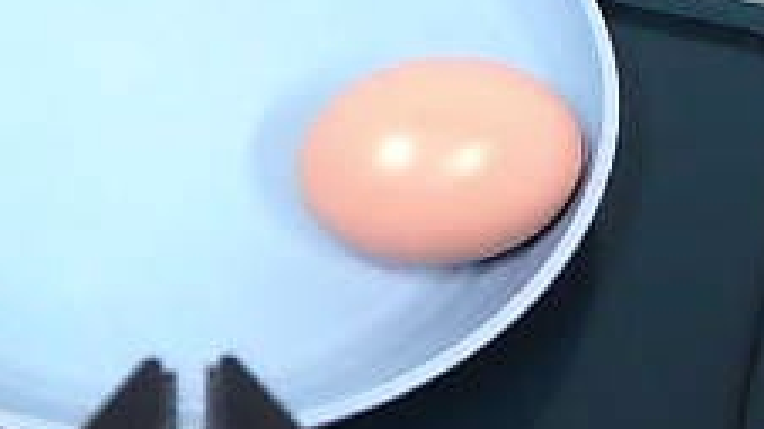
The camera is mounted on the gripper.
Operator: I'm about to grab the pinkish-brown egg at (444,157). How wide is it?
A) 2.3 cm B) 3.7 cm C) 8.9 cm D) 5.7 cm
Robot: D
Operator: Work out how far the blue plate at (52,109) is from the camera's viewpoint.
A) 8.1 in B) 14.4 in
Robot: B
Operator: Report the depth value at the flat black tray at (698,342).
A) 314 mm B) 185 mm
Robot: A
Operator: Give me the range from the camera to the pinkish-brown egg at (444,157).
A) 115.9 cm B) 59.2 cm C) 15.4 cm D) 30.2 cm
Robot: D
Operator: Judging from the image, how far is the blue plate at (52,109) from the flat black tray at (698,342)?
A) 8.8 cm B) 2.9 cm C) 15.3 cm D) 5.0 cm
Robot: C
